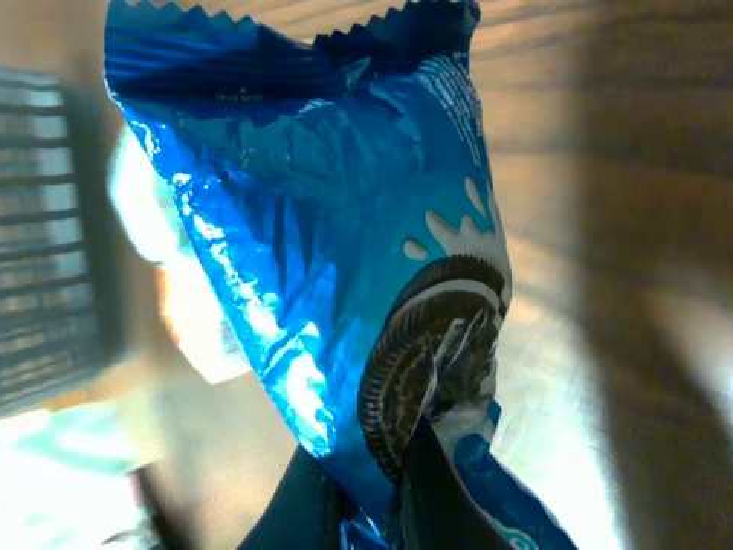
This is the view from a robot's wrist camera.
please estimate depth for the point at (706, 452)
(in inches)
approximately 4.0 inches
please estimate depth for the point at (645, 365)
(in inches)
approximately 4.3 inches
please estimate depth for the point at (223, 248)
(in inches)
approximately 2.7 inches
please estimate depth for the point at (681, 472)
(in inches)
approximately 4.2 inches
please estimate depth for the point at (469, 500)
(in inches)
approximately 2.5 inches
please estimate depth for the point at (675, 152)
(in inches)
approximately 3.9 inches
